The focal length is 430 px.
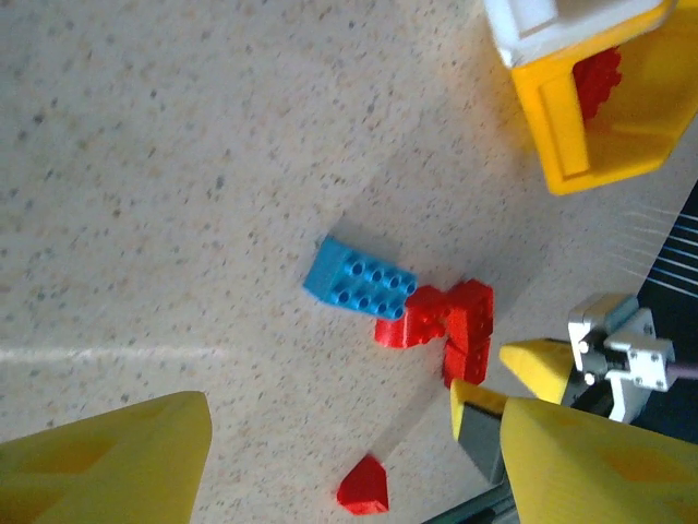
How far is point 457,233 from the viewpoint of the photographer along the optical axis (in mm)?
299

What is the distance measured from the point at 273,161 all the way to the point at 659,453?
0.167 m

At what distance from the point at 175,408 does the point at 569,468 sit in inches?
2.71

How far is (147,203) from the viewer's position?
0.538 ft

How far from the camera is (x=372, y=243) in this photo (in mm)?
249

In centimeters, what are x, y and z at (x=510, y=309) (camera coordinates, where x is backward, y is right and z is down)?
(-39.8, 15.2, 4.5)

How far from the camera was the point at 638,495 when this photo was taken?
55mm

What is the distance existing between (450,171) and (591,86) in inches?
4.67

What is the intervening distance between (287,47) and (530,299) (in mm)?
341

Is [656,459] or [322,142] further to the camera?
[322,142]

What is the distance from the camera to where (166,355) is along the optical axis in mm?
193

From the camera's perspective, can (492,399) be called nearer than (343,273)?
No

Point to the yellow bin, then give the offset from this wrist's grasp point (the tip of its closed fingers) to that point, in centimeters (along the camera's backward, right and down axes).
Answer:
(594, 120), offset (-20.8, 17.5, -13.5)

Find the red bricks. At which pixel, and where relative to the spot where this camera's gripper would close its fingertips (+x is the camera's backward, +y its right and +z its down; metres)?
(442, 322), offset (-0.197, 0.062, 0.008)

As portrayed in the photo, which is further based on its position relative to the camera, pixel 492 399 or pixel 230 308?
pixel 492 399

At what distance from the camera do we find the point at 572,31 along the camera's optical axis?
203 millimetres

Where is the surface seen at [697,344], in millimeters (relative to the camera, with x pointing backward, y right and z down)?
(-632, 524, 125)

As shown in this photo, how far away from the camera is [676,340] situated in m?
0.649

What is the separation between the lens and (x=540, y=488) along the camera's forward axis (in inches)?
2.95
